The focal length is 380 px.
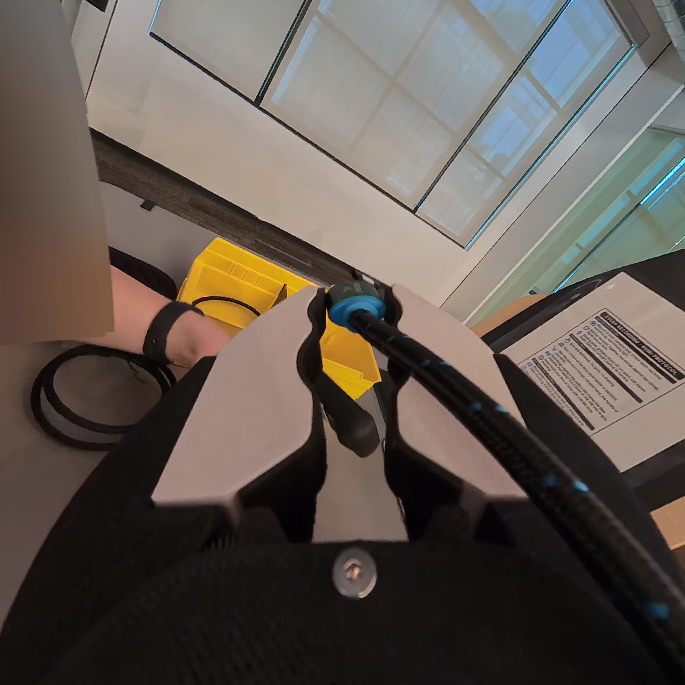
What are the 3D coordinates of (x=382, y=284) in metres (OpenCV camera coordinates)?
(0.391, -0.574, 3.577)

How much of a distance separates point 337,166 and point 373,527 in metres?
2.890

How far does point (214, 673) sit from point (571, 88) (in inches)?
159.09

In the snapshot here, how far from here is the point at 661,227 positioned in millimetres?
3952

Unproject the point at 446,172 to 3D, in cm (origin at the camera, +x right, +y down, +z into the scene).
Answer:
(91.9, -150.1, 313.8)

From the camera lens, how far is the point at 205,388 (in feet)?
0.288

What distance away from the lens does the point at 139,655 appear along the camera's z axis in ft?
0.157

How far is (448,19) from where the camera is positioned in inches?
95.81

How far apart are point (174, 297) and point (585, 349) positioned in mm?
584

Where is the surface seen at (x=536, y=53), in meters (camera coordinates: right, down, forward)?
(1.508, -2.248, 2.653)

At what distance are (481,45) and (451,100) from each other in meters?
0.402

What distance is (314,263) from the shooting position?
10.211 ft

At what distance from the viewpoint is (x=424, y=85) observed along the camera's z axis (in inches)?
105.32

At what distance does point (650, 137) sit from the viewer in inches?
112.34

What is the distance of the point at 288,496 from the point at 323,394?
0.278 meters

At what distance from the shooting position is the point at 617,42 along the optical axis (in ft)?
8.822

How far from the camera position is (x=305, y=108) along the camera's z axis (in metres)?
2.638

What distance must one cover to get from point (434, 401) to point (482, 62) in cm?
350.5
